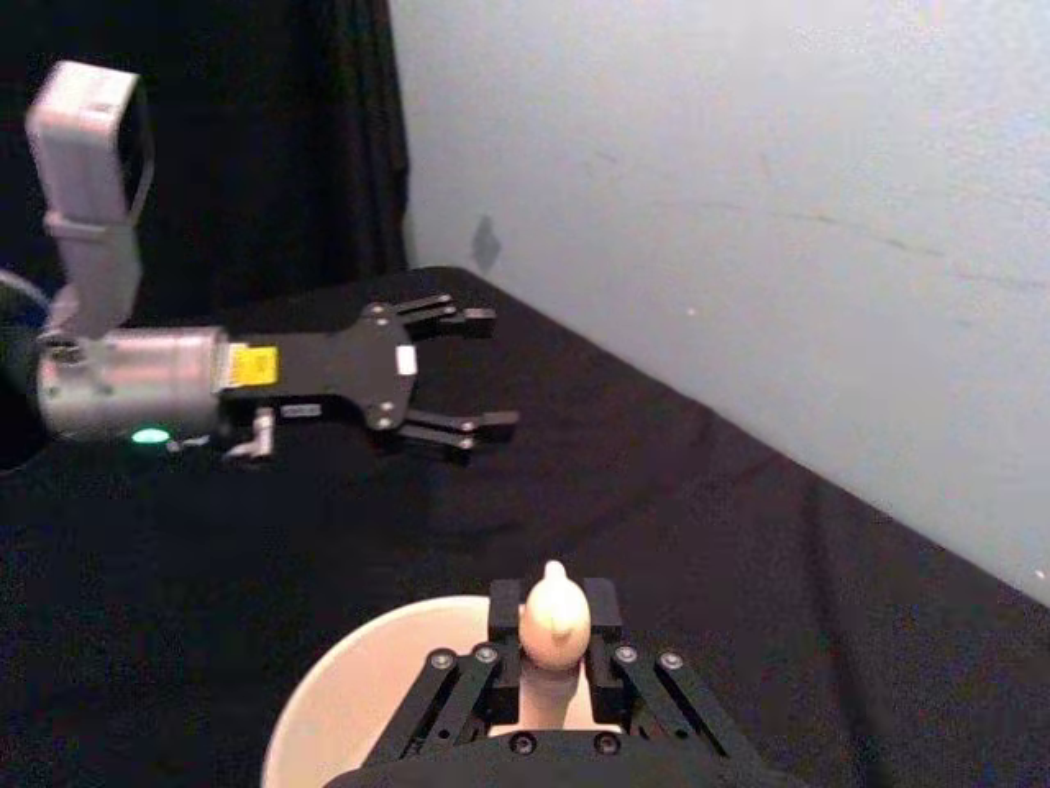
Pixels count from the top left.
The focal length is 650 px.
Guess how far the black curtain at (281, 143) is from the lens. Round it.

The camera is separated from the black curtain at (281, 143) by 0.84 m.

